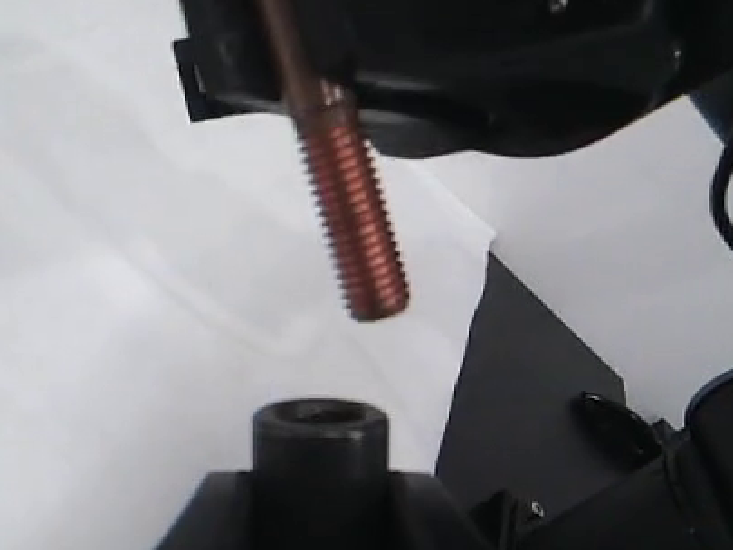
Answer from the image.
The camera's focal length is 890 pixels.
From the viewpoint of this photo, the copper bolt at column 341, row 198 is 0.137 meters away.
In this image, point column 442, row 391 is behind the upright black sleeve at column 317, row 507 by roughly 0.399 meters.
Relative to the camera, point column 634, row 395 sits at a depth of 0.727 meters.
